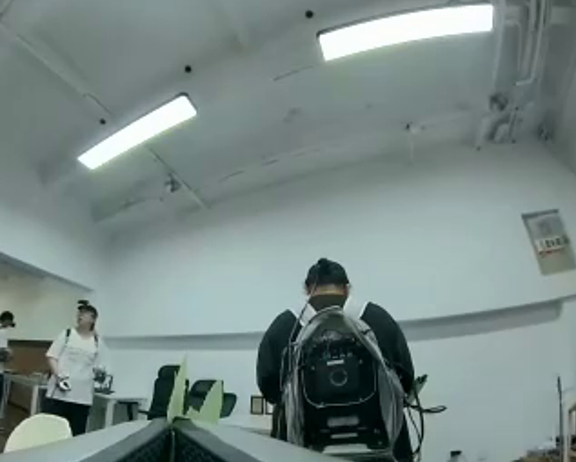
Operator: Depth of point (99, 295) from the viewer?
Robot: 3.09 metres
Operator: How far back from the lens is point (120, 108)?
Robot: 2.28 metres
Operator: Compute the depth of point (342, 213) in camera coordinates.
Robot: 2.83 metres
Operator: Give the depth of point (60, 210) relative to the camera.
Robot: 2.67 metres
